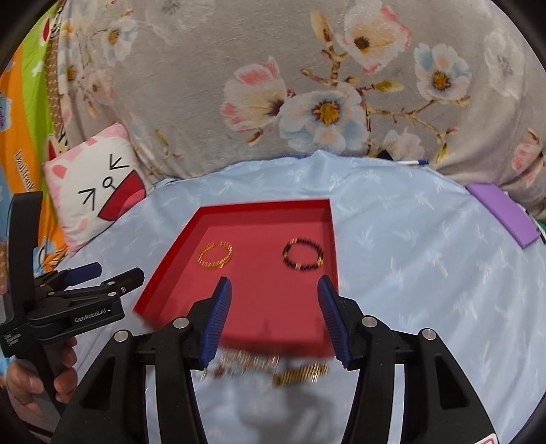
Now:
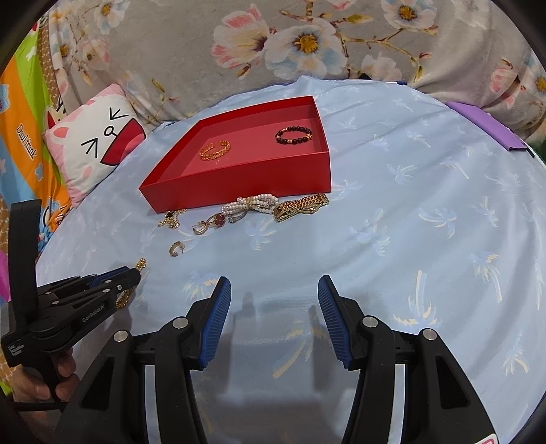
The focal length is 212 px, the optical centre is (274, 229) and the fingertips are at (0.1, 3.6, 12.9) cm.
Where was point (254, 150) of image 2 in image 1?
[258, 269]
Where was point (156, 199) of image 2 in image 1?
[150, 316]
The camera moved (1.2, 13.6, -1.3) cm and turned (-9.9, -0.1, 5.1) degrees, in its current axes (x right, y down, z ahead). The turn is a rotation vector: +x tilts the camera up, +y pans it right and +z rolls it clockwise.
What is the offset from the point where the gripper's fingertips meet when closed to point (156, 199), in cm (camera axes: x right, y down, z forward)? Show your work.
In image 1: (150, 316)
Lens distortion: too large to triangulate
Depth by eye ~ 24.9 cm
Right of the camera ~ -15.6 cm
Down from the camera ~ -4.0 cm
Offset = (right, down, depth) - fingertips = (-15.6, -4.0, 24.9) - (0.1, 3.6, 12.9) = (-15.7, -7.6, 12.0) cm
Between the fingers? no
